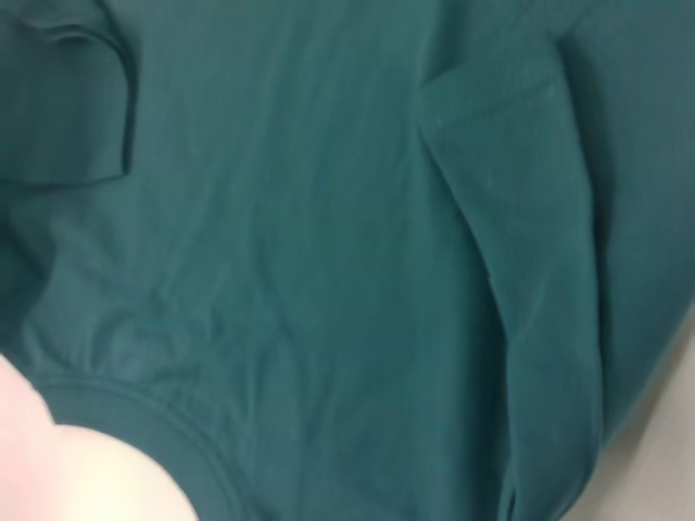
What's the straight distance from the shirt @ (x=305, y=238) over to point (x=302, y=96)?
7.1cm.
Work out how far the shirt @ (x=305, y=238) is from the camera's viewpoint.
29.2cm.
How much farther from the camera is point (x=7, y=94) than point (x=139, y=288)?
7.1cm.
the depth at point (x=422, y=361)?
24.7cm.
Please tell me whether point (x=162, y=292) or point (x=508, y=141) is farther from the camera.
Point (x=162, y=292).
